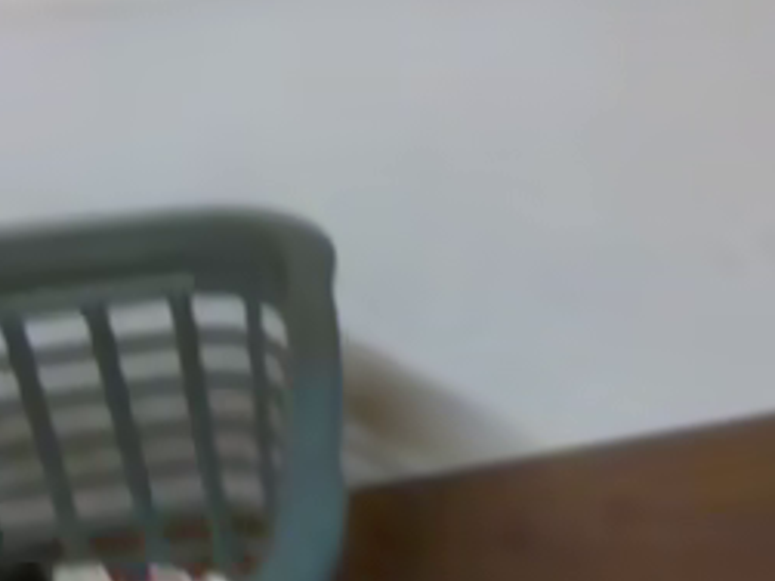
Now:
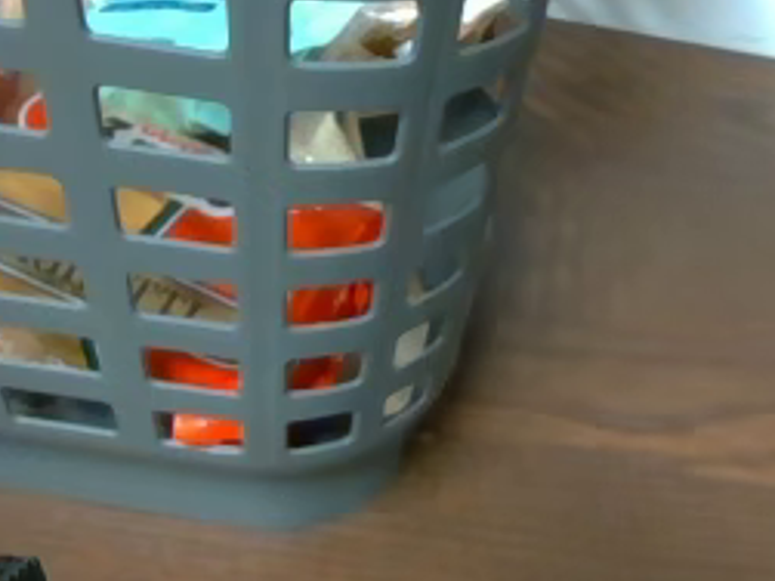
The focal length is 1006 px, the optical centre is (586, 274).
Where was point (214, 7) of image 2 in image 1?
out of view
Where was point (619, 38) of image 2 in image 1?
[395, 489]
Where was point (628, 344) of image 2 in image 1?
out of view
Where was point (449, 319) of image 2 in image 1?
out of view
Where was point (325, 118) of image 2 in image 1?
out of view
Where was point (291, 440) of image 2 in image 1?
out of view
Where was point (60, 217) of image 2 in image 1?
out of view
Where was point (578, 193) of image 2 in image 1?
out of view
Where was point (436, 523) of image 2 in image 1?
out of view
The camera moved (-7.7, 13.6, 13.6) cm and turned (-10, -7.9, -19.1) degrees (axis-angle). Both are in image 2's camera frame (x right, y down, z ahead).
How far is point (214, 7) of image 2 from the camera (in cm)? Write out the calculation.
Same point in image 1: out of view, so can't triangulate
Depth by eye ≈ 19.5 cm
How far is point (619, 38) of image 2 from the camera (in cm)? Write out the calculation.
Same point in image 1: (395, 489)
Lens distortion: small
Without the rotation = (395, 489) rotated by (10, 7.9, 19.1) degrees = (507, 262)
Parallax in y = 262 - 38 = 224 px
Pixels from centre = 262 - 274 = -12 px
Depth = (focal length · move down - pixels from centre · move ahead) / parallax = (1006 · 13.6 - (-12) · 13.6) / 224 = (13681.6 - (-163.2)) / 224 = 13844.8 / 224 = 61.8 cm
